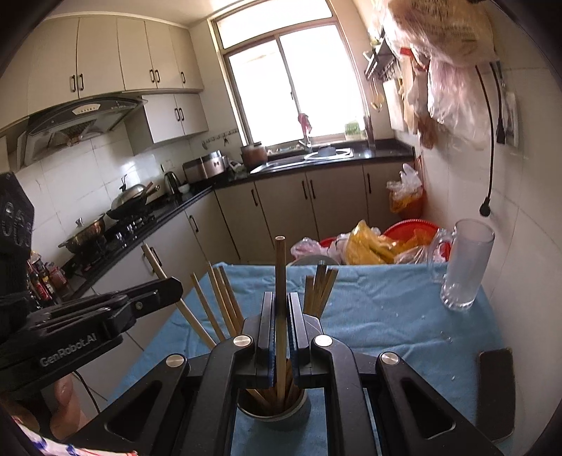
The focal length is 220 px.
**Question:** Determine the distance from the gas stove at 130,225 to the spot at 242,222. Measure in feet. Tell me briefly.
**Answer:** Roughly 2.8ft.

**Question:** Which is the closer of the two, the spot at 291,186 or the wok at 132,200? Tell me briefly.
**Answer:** The wok at 132,200, it seems.

